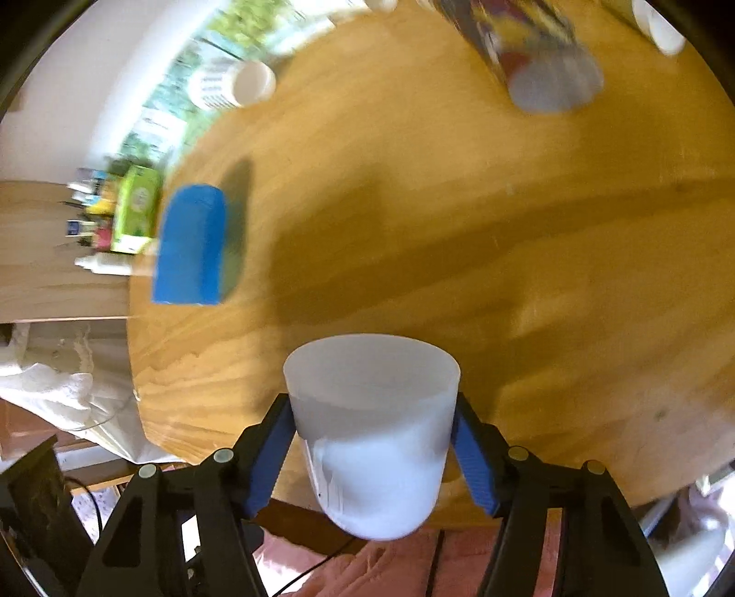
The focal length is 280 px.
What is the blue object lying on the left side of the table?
It looks like a blue cup lying on its side.

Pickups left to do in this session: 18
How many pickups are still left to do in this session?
There are 18 pickups left to do.

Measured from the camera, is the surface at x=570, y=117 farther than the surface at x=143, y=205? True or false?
False.

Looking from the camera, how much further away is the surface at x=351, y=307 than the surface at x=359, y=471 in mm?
About 76 millimeters.

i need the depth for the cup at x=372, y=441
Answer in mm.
About 83 millimeters.

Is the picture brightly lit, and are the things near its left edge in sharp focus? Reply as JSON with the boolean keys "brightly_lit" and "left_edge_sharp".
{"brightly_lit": true, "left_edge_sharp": false}

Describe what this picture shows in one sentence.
A black two-fingered gripper holds a white cup over a wooden table, with a blue cup and several other containers lying around the far side.

